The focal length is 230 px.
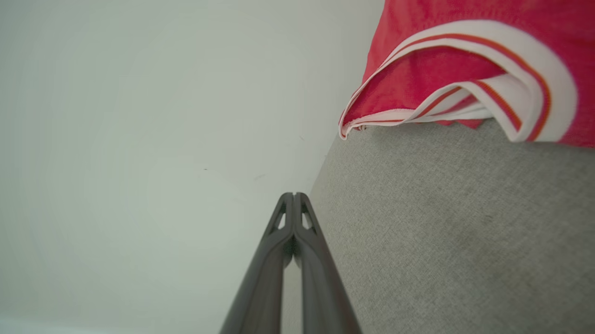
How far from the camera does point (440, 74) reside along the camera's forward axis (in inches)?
4.79

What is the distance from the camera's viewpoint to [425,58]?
12.2 centimetres
